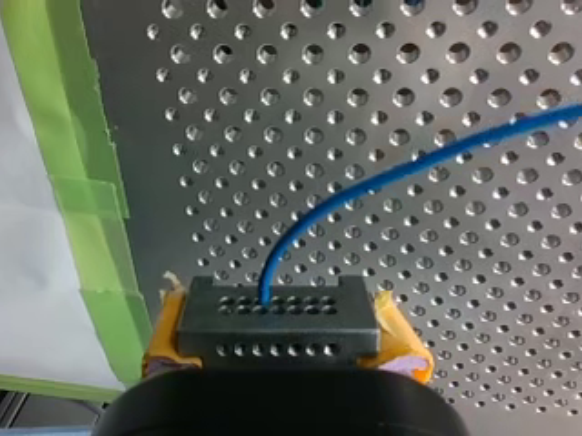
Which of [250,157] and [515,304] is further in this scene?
[515,304]

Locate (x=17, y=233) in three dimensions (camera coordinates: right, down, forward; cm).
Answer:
(-17.5, 1.0, 34.4)

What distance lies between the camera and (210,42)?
24.5 centimetres

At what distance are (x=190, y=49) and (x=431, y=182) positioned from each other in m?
0.133

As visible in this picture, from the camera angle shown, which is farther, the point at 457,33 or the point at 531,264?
the point at 531,264

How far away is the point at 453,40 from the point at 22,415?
102.7cm

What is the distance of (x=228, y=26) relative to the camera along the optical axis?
9.43 inches

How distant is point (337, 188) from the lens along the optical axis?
0.286 meters

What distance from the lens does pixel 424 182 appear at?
27.7 centimetres

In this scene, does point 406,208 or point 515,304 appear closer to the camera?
point 406,208

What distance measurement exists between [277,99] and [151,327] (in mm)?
204

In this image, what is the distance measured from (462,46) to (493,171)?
2.56 inches

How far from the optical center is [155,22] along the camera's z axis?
0.796ft

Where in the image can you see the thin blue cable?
(426, 164)

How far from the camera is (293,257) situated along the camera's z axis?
1.055 feet

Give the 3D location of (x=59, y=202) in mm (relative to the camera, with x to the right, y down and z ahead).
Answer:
(-137, -9, 319)

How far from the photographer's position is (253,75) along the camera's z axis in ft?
0.835

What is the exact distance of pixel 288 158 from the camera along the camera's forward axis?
0.278 meters
